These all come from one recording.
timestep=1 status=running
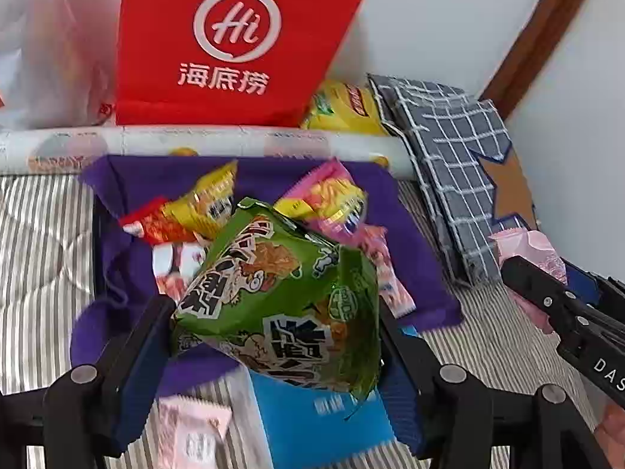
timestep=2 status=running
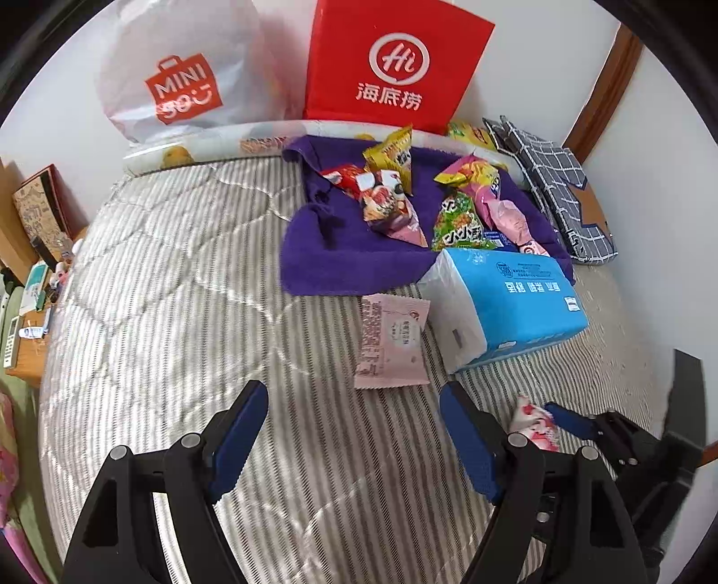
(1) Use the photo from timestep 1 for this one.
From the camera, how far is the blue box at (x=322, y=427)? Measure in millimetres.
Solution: Roughly 212 millimeters.
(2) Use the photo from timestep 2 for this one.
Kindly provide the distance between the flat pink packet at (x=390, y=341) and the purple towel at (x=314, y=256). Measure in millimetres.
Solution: Straight line: 83 millimeters.
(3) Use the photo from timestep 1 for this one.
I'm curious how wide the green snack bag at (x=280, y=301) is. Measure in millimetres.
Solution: I'd estimate 56 millimeters.
